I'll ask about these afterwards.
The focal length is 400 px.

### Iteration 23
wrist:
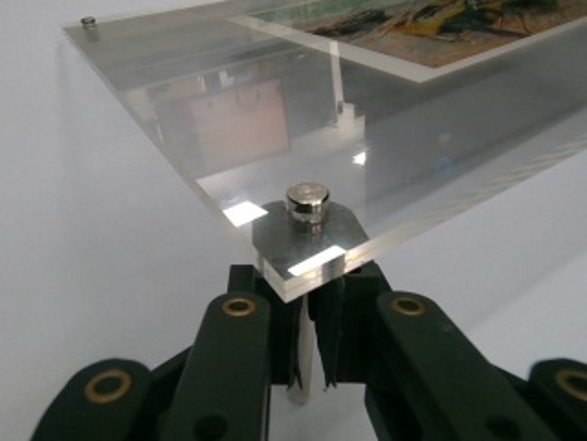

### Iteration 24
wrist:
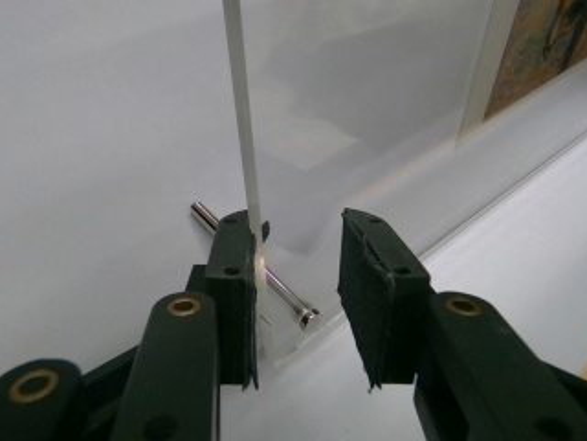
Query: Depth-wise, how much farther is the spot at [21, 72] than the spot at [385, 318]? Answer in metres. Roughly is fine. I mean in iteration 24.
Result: 0.11 m
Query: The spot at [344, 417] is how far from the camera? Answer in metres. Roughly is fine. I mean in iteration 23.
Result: 0.11 m
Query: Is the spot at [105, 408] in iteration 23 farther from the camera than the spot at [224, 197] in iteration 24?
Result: No
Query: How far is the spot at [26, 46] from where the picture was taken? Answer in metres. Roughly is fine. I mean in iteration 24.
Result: 0.20 m
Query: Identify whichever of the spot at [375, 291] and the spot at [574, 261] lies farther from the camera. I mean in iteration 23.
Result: The spot at [574, 261]
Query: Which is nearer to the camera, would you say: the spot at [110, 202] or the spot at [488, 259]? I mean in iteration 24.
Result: The spot at [110, 202]
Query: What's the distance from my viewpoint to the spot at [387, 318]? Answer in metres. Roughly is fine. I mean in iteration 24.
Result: 0.08 m
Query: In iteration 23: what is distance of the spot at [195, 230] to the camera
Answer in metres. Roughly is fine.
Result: 0.15 m
